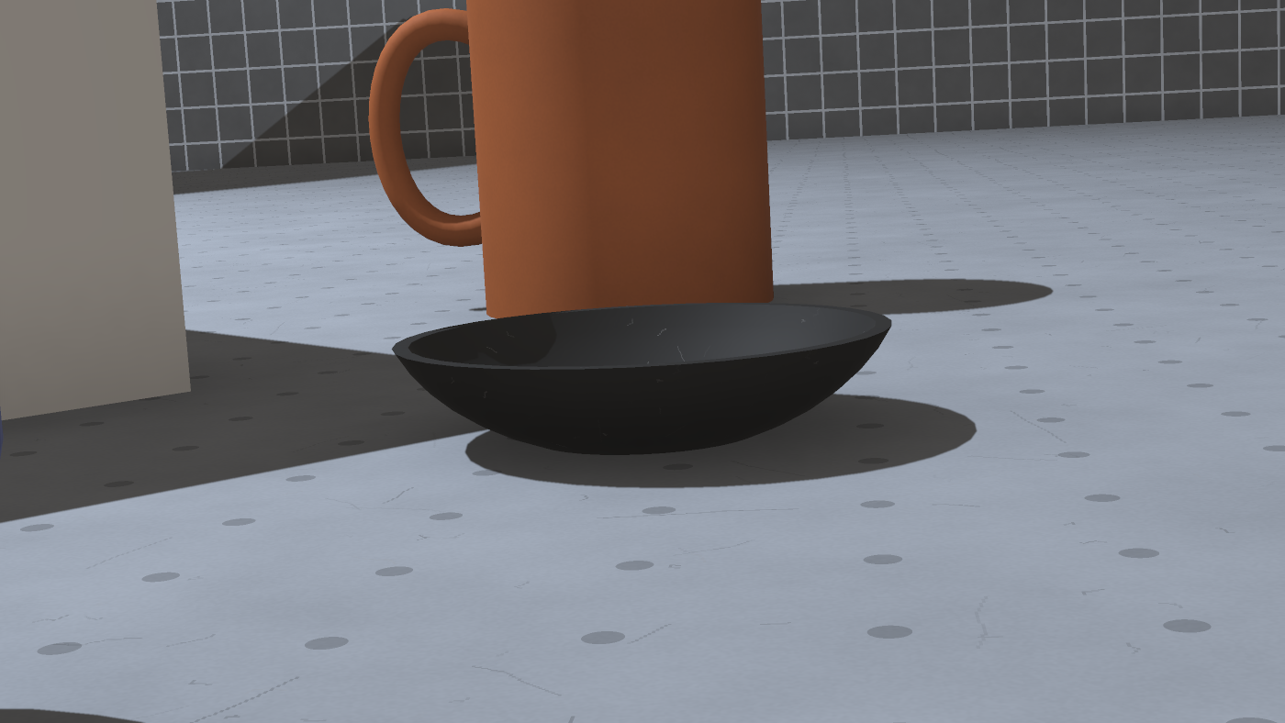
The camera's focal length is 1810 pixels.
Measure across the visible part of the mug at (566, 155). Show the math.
Actual span ~ 12.5 cm
Edges: (375, 163), (767, 147)
Apparent span = sqrt((767 - 375)**2 + (163 - 147)**2) = 392 px
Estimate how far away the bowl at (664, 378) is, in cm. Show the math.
Actual span ~ 7.7 cm
Edges: (428, 391), (861, 368)
Apparent span = sqrt((861 - 428)**2 + (391 - 368)**2) = 434 px
Depth = focal length * actual span / apparent span = 1810 * 7.7 / 434 = 32.1 cm
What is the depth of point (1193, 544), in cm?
23.8
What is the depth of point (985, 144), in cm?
208.2
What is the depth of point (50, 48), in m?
0.401
